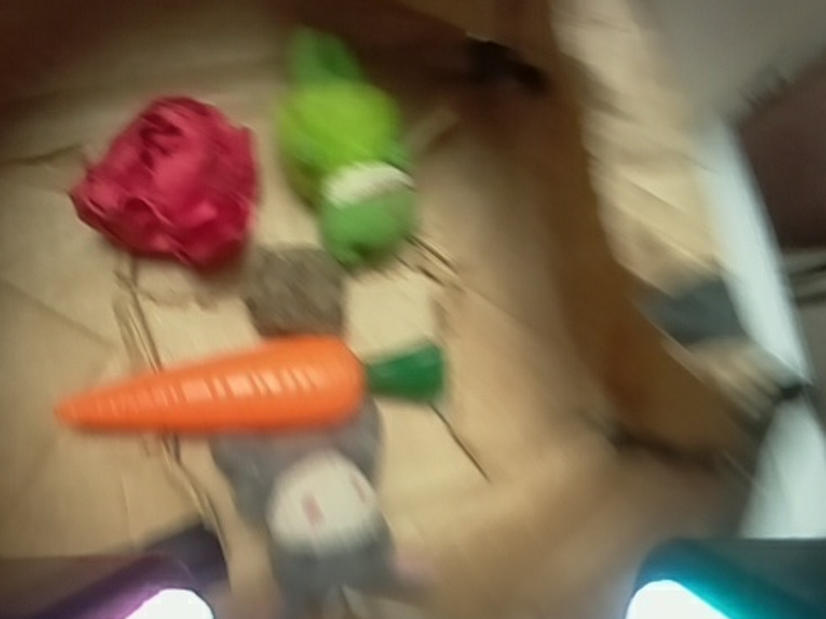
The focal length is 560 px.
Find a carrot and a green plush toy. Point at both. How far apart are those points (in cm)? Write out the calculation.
Carrot: pixel (302, 382), depth ≈ 18.4 cm
Green plush toy: pixel (340, 124), depth ≈ 19.1 cm
Offset in the image plane ≈ 9.0 cm
Depth offset = 19.1 - 18.4 = 0.7 cm
Distance = √(offset in the image plane² + depth offset²) = √(9.0² + 0.7²) = 9.0 cm
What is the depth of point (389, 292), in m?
0.22
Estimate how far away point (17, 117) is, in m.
0.18
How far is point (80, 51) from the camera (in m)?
0.18
